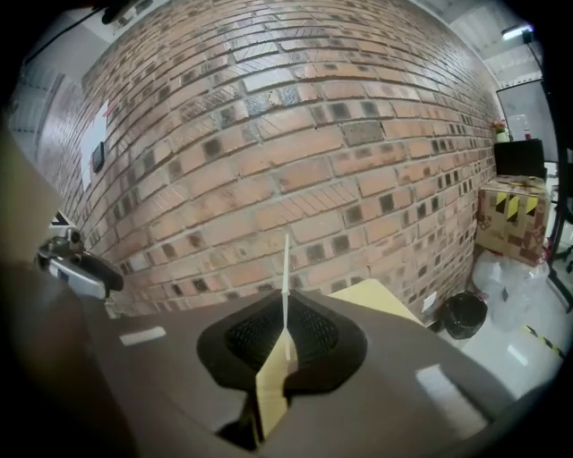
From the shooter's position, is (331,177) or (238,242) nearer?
(331,177)

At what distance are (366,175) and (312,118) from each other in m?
0.18

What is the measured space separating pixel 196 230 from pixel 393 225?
1.647ft

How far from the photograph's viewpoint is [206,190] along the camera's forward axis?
27.0cm

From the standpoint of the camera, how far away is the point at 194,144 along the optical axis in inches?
9.66

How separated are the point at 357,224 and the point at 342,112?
265 mm

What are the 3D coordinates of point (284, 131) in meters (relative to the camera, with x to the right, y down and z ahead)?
(-0.004, -0.192, 0.252)

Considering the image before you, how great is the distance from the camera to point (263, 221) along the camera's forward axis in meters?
0.29

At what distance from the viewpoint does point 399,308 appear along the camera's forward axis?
0.699 ft

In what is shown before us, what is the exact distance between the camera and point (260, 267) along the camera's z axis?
1.037ft

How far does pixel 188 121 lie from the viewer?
0.756 ft

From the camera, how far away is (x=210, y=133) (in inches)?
9.56

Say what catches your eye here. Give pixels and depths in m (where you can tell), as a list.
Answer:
- brick wall (295,134): 0.254 m
- black bin (465,313)
- pale table (382,298): 0.259 m
- card (285,264)

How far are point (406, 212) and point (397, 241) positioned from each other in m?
0.09

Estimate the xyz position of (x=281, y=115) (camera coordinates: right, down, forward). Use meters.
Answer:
(-0.009, -0.229, 0.243)

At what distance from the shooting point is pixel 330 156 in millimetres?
266

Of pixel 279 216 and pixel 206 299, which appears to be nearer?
pixel 279 216

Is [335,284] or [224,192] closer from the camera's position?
[224,192]
